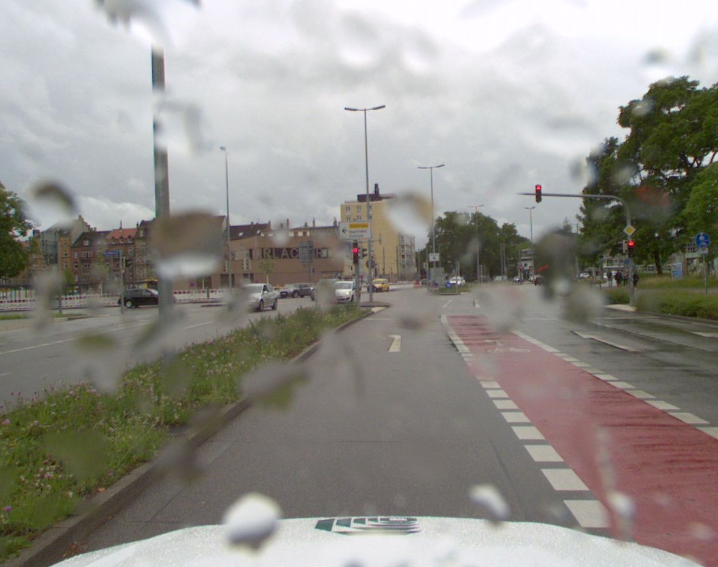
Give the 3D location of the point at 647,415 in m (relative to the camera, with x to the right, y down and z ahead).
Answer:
(3.15, 1.41, 6.80)

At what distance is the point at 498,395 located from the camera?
8088mm

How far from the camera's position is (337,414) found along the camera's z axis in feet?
23.5

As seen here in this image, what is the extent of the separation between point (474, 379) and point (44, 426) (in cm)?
593

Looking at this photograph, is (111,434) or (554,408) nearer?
(111,434)

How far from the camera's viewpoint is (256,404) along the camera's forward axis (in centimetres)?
771

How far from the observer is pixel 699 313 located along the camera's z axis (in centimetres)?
2080

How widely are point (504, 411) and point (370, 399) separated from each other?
5.78 feet

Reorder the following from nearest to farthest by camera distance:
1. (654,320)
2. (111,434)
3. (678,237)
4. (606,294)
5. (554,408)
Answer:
1. (111,434)
2. (554,408)
3. (654,320)
4. (606,294)
5. (678,237)

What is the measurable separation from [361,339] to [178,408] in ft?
31.0

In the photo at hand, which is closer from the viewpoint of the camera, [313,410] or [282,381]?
[313,410]

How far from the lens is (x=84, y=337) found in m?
20.0

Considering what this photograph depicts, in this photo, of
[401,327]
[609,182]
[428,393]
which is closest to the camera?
[428,393]

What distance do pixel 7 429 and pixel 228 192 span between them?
4678cm

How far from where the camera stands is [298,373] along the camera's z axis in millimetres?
10296

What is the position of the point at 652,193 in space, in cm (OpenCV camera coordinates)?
(2739, -832, 5807)

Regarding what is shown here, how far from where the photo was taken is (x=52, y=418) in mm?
6310

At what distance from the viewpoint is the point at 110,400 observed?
7000 millimetres

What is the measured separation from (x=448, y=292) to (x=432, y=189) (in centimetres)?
1230

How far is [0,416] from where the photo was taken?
6162 mm

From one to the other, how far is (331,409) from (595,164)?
66.3m

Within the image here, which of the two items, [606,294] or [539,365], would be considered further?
[606,294]

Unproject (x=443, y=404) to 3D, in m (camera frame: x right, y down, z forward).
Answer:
(1.02, 1.45, 7.55)
